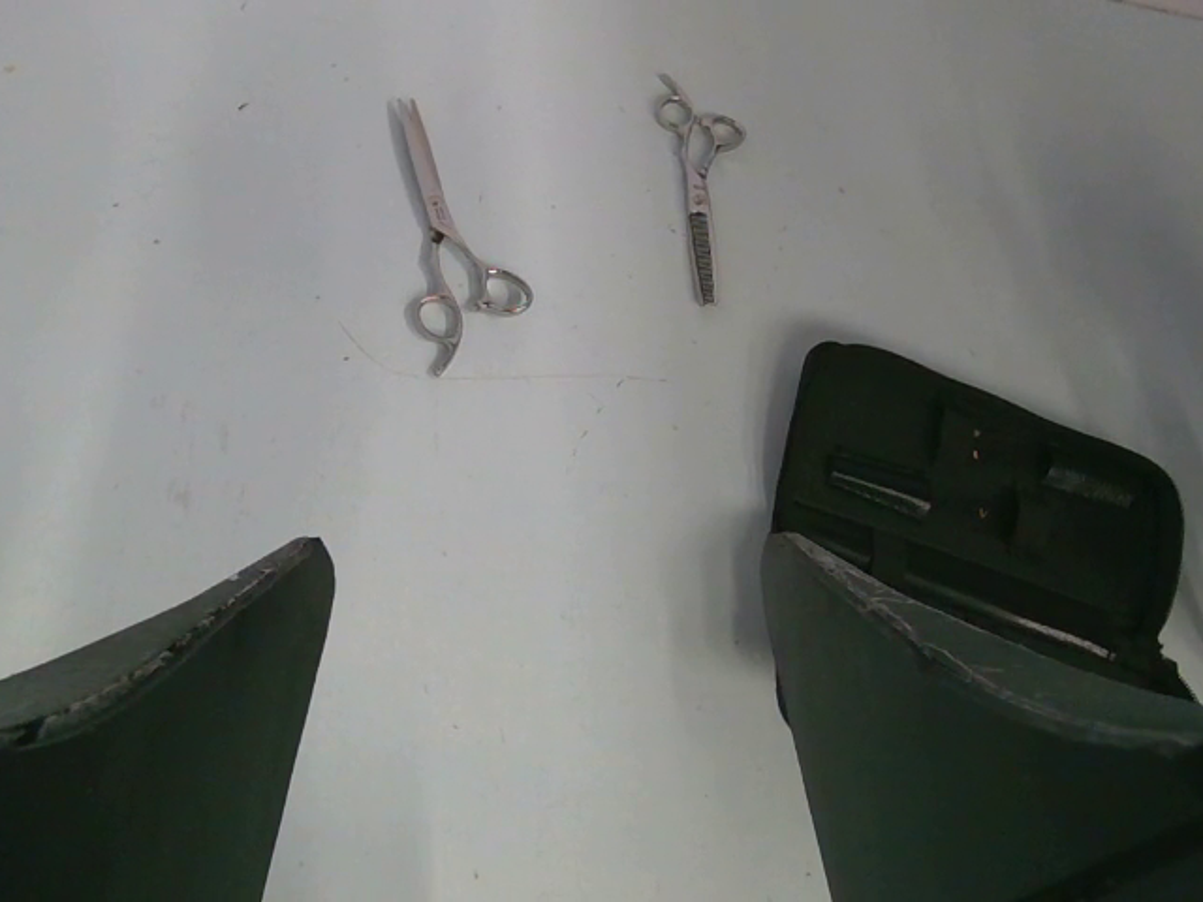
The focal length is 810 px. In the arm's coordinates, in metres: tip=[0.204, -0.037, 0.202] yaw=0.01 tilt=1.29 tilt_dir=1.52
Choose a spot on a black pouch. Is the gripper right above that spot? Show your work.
Black pouch: pixel (1008, 517)
Where the gripper would land: (445, 694)
Gap right in the picture: about 0.283 m
Gap up in the picture: about 0.094 m
Picture right, in the arm's axes = (cos(yaw), sin(yaw)) = (cos(0.01), sin(0.01)) = (1.000, 0.010)
Picture up, in the arm's axes = (-sin(yaw), cos(yaw)) = (-0.010, 1.000)
Move = gap right * picture right + gap up * picture up = 0.283 * (1.000, 0.010) + 0.094 * (-0.010, 1.000) = (0.282, 0.097) m
New position = tip + move = (0.204, -0.037) + (0.282, 0.097) = (0.486, 0.060) m
Distance to move = sqrt(0.282^2 + 0.097^2) = 0.298 m
Lined up (within 0.02 m)? 0.298 >= 0.02, so no
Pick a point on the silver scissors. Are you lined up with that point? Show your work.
Silver scissors: pixel (489, 277)
Where the gripper would land: (445, 694)
Gap right in the picture: about 0.011 m
Gap up in the picture: about 0.205 m
Picture right, in the arm's axes = (cos(yaw), sin(yaw)) = (cos(0.01), sin(0.01)) = (1.000, 0.010)
Picture up, in the arm's axes = (-sin(yaw), cos(yaw)) = (-0.010, 1.000)
Move = gap right * picture right + gap up * picture up = 0.011 * (1.000, 0.010) + 0.205 * (-0.010, 1.000) = (0.009, 0.205) m
New position = tip + move = (0.204, -0.037) + (0.009, 0.205) = (0.213, 0.168) m
Distance to move = sqrt(0.009^2 + 0.205^2) = 0.205 m
Lined up (within 0.02 m)? 0.205 >= 0.02, so no
